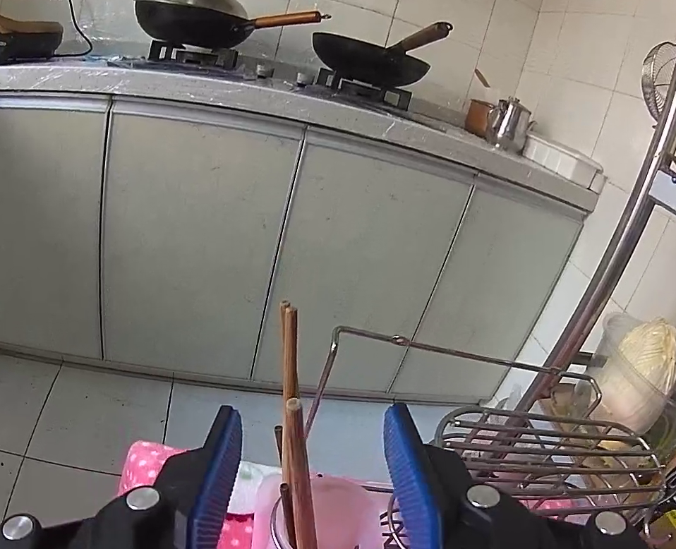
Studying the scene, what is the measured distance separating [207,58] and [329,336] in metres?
0.788

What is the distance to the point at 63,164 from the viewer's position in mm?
754

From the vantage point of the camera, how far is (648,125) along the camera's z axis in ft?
2.768

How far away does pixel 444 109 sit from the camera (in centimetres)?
140.6

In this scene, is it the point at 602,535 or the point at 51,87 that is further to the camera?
the point at 51,87

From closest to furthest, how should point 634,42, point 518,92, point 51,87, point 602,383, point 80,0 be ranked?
1. point 602,383
2. point 51,87
3. point 634,42
4. point 80,0
5. point 518,92

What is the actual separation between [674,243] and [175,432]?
1269 millimetres

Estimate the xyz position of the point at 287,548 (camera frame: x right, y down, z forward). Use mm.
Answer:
(-24, 137, 184)

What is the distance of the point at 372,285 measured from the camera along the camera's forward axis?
1039mm

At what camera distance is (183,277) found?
36.94 inches

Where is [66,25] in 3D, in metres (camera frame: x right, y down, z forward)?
(-0.843, -0.822, 1.013)

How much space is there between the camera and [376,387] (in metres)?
1.225

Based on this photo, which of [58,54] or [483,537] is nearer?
[483,537]

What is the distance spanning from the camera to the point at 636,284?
862 mm

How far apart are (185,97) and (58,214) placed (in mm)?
382

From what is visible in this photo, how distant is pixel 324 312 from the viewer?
105.6cm

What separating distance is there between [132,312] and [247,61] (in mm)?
811

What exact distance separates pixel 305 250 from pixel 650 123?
0.936 meters

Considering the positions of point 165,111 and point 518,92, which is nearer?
point 165,111

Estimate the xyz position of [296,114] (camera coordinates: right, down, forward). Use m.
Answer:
(-0.079, -0.313, 0.804)

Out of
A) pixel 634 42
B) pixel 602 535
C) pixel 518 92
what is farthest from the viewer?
pixel 518 92

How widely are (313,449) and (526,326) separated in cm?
70.8

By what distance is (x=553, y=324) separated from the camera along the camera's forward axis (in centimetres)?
113.5
